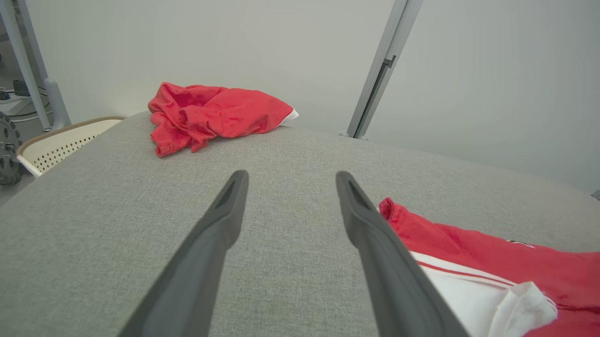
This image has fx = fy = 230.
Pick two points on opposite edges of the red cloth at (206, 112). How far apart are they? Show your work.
Physical size ≈ 22.5 cm
Opposite edges: (151, 121), (281, 101)
Size in the image = √((281 − 151)² + (121 − 101)²) = 132 px
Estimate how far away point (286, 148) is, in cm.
38.1
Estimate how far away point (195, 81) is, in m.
0.706
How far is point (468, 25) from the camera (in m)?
0.590
